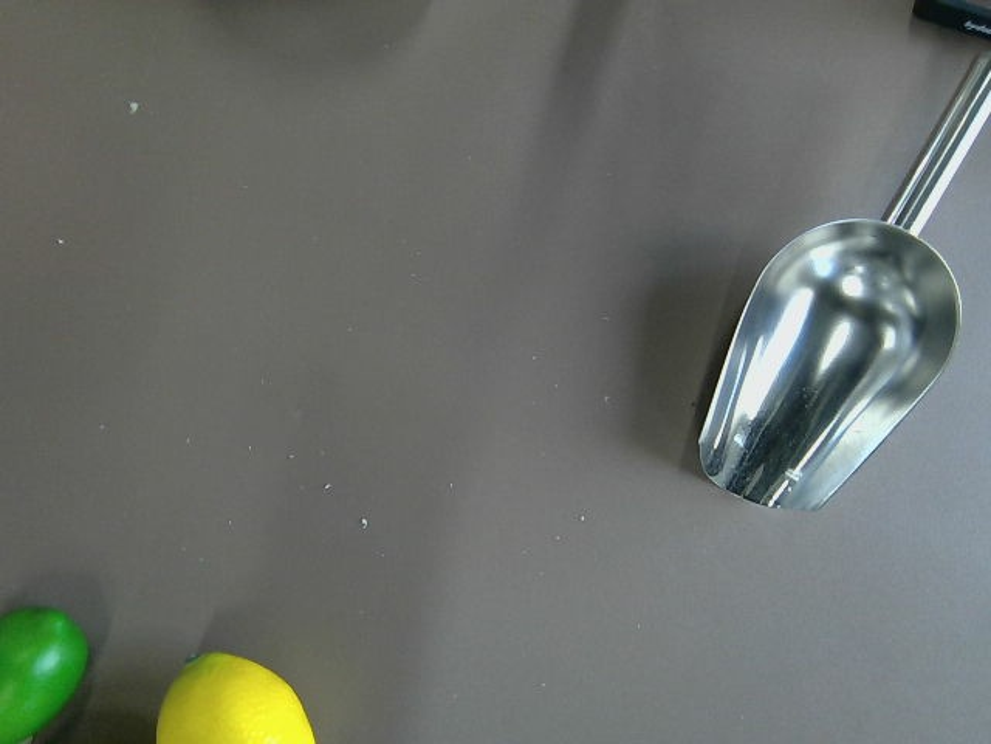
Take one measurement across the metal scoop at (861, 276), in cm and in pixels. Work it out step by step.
Physical size ≈ 8.9 cm
Endpoints: (810, 230), (949, 356)
Size in pixels = sqrt((949 - 810)^2 + (356 - 230)^2) = 188 px
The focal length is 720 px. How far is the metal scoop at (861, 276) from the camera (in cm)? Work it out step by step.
Distance = focal length * physical size / size in pixels = 720 * 8.9 / 188 = 34.1 cm
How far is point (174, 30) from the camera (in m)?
0.392
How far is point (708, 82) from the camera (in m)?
0.389
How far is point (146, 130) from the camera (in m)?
0.388
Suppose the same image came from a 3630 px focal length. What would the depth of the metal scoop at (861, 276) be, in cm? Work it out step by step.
Distance = focal length * physical size / size in pixels = 3630 * 8.9 / 188 = 171.8 cm
